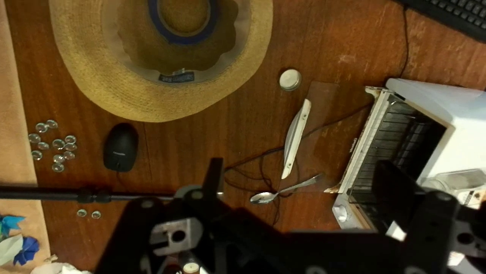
- Give me the width of the round lid, please. Report lengths in centimetres. Just the number.
= 4.6
- What's the distance from my viewpoint to the round lid, in centimetres? Just the number.
= 55.2
- Need to know the nearer one: the mouse or the spoon.
= mouse
